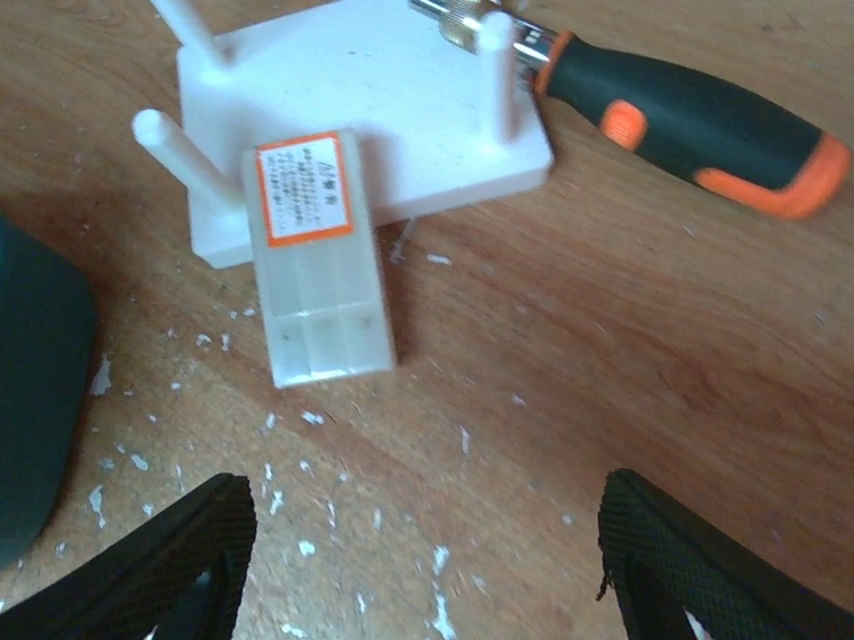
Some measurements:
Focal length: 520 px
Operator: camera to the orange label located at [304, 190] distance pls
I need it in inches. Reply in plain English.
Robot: The camera sees the orange label located at [304, 190] at a depth of 8.0 inches.
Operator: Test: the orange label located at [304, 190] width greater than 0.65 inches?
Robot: Yes
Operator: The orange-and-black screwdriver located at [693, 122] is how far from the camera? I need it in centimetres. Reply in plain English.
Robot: Measured from the camera, the orange-and-black screwdriver located at [693, 122] is 19.2 centimetres away.
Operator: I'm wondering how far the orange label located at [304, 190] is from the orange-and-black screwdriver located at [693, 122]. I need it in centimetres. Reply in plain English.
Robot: The distance of the orange-and-black screwdriver located at [693, 122] from the orange label located at [304, 190] is about 15.0 centimetres.
